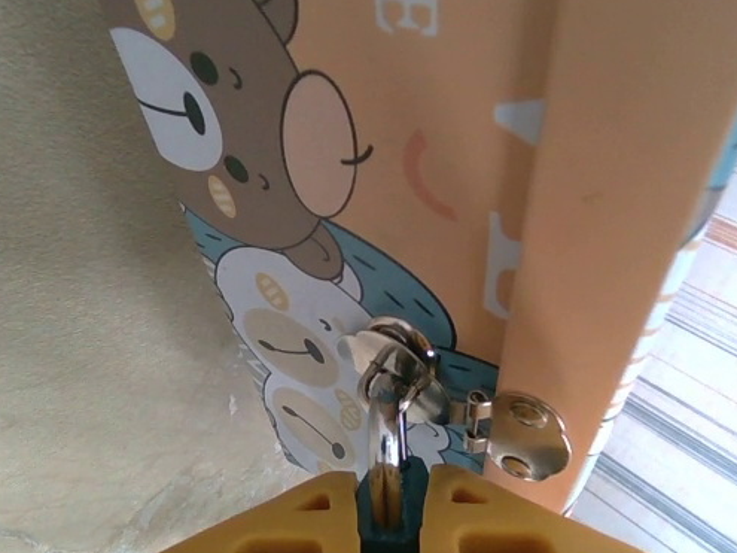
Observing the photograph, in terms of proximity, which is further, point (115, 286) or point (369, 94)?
point (115, 286)

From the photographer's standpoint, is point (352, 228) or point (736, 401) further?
point (736, 401)

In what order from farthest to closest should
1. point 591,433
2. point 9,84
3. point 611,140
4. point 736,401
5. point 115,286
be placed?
point 736,401 > point 115,286 > point 9,84 > point 591,433 > point 611,140

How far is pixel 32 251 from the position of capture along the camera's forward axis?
11.2cm

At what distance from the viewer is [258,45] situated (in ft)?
0.223

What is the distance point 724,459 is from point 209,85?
683mm

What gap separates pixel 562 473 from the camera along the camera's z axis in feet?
0.279

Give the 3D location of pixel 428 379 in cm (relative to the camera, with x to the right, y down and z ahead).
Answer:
(0.9, 1.5, 8.5)

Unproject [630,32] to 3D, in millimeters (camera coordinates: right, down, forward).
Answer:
(20, -19, 44)

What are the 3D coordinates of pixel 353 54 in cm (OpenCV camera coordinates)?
(-0.2, -2.3, 6.1)

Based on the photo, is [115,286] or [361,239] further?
[115,286]

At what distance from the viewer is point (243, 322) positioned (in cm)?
11.7

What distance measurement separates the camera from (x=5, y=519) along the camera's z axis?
137 mm

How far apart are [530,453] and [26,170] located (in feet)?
0.321

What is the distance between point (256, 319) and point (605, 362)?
0.068m

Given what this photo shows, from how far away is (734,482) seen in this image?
58.2 centimetres

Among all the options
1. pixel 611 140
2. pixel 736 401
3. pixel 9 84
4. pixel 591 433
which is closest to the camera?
pixel 611 140

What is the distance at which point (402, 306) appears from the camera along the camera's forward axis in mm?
81

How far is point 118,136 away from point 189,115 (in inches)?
1.44

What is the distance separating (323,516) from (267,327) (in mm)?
45

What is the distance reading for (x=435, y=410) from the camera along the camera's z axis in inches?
3.54

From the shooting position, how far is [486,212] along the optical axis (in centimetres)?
6.3

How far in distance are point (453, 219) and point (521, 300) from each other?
12 millimetres
